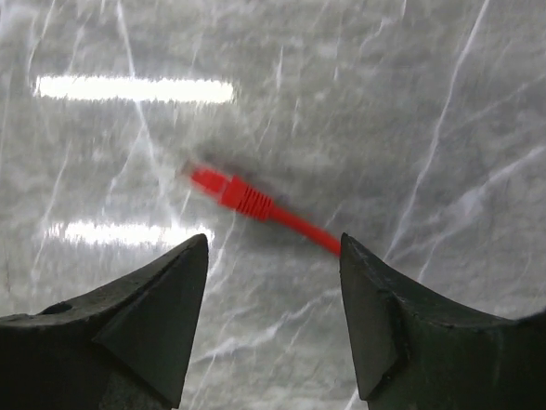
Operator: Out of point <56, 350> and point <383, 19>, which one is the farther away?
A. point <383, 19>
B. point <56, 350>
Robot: A
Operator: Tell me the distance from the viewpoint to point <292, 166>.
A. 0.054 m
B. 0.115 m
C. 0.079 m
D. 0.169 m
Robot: D
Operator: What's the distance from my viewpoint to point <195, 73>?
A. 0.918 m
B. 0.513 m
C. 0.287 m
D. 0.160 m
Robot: D
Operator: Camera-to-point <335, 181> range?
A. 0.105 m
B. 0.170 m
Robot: B
